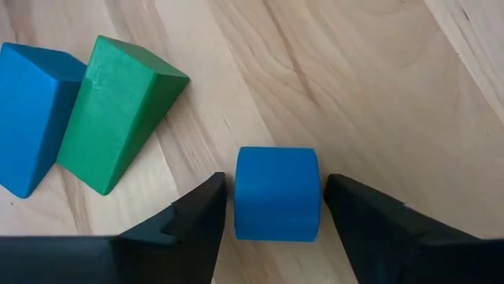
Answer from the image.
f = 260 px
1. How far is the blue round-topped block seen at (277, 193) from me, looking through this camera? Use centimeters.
I'd say 8.4 centimeters.
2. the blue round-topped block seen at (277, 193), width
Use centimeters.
2.8 centimeters, roughly.
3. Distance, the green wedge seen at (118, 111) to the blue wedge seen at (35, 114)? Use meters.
Close to 0.032 meters.
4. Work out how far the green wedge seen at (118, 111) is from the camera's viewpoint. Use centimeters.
9.6 centimeters.
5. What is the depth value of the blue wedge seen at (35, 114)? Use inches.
Roughly 3.8 inches from the viewpoint.
